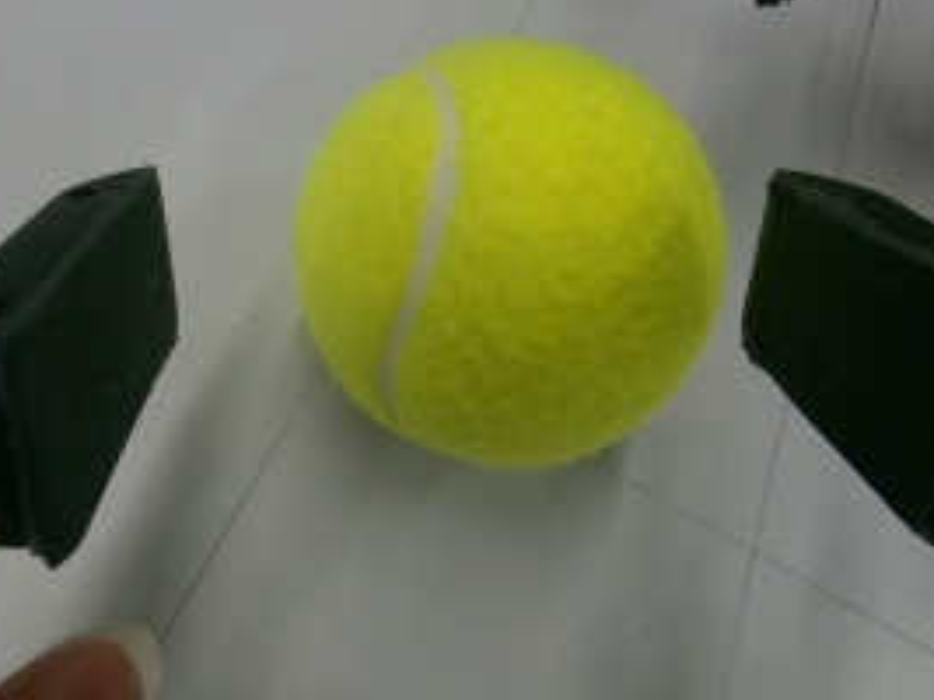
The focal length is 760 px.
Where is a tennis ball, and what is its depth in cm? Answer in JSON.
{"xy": [512, 225], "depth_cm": 9.3}
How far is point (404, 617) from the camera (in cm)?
12.9
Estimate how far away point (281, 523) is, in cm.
13.0
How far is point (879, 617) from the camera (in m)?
0.153
